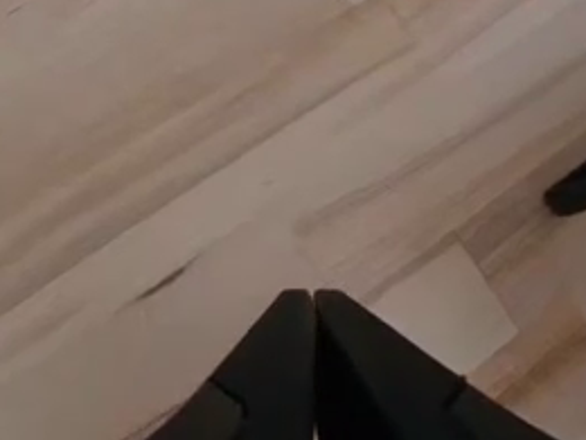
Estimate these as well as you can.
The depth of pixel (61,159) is 247 millimeters.
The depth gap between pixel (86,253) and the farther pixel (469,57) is 44 millimeters.
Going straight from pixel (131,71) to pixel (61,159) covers 40 millimeters.
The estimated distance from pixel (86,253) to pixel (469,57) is 164 millimeters.
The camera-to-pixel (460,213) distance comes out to 280 millimeters.
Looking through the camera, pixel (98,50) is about 254 millimeters away.
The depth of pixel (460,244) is 278 millimeters.
